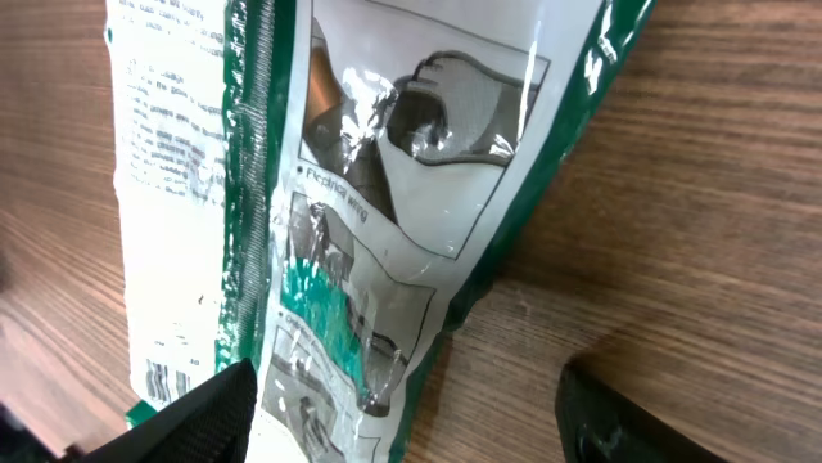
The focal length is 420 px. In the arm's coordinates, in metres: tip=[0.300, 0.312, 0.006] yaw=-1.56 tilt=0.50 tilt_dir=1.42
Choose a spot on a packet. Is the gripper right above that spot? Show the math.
Packet: at (349, 130)
Going straight down, the gripper lands at: (406, 383)
Gap right in the picture ≈ -0.013 m
Gap up in the picture ≈ 0.055 m
Picture right, in the arm's axes = (cos(yaw), sin(yaw)) = (cos(-1.56), sin(-1.56)) = (0.011, -1.000)
Picture up, in the arm's axes = (-sin(yaw), cos(yaw)) = (1.000, 0.011)
Move = gap right * picture right + gap up * picture up = -0.013 * (0.011, -1.000) + 0.055 * (1.000, 0.011) = (0.055, 0.014) m
Target = tip + move = (0.300, 0.312) + (0.055, 0.014) = (0.355, 0.326) m
Length of the move = sqrt(0.055^2 + 0.014^2) = 0.057 m
Lined up (within 0.02 m)? 0.057 >= 0.02, so no
